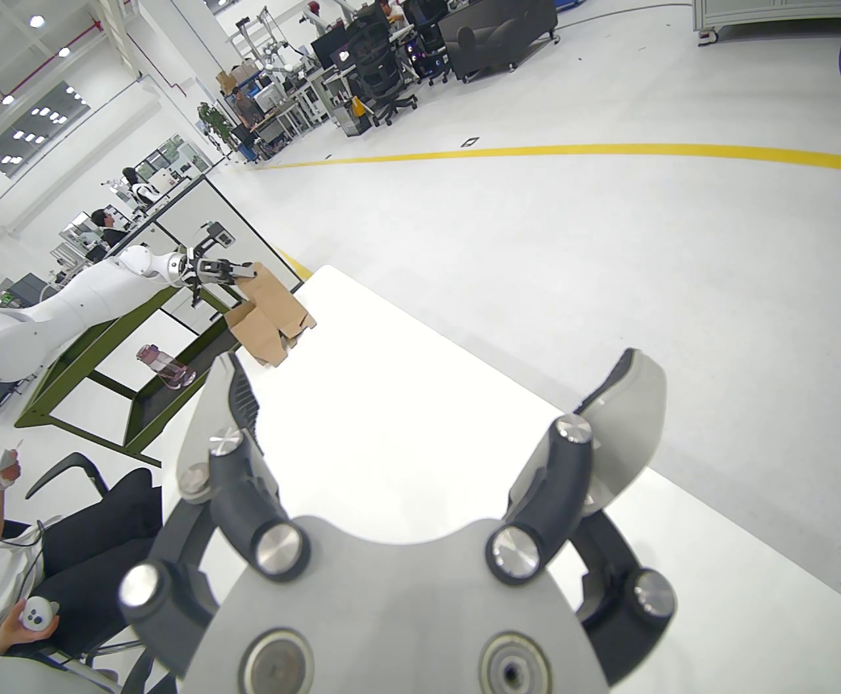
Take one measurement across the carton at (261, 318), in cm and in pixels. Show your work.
Actual span: about 14.7 cm
Edge pixels: (239, 341), (289, 291)
Span in the image = sqrt((289 - 239)^2 + (341 - 291)^2) = 71 px
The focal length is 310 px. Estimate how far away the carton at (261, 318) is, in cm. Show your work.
Distance = focal length * actual span / span in the image = 310 * 14.7 / 71 = 64.2 cm
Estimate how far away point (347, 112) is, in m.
3.28
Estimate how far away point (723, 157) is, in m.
1.20
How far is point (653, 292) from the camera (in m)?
1.02
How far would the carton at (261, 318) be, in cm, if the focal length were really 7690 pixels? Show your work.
Distance = focal length * actual span / span in the image = 7690 * 14.7 / 71 = 1592.2 cm
